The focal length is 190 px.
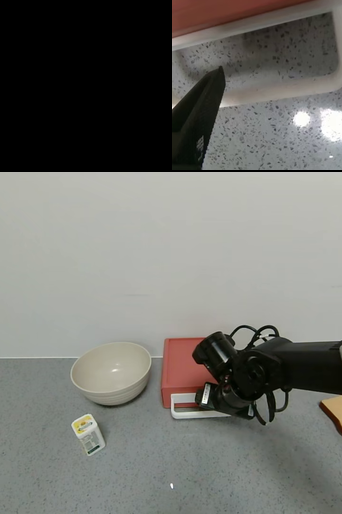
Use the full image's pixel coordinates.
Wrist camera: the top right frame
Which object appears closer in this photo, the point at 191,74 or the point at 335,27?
the point at 335,27

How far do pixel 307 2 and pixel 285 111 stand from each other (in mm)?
106

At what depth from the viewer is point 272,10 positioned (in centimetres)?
9.7

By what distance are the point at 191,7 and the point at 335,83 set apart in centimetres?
8.9

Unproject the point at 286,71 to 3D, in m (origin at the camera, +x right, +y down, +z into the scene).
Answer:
(0.026, -0.012, 0.165)

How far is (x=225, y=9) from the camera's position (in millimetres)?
88

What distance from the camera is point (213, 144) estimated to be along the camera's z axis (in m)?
0.209

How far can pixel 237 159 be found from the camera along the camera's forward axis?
0.204 meters

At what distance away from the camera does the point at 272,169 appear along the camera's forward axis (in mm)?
194

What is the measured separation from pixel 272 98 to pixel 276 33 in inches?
2.42

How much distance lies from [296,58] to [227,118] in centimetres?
9.2

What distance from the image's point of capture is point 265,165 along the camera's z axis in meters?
0.196

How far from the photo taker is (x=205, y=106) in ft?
0.317

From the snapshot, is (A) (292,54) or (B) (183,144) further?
(A) (292,54)

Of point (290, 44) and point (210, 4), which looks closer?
point (210, 4)

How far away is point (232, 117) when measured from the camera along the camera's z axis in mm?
193

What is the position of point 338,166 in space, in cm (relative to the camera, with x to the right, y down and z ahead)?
(7.7, 7.7, 17.1)

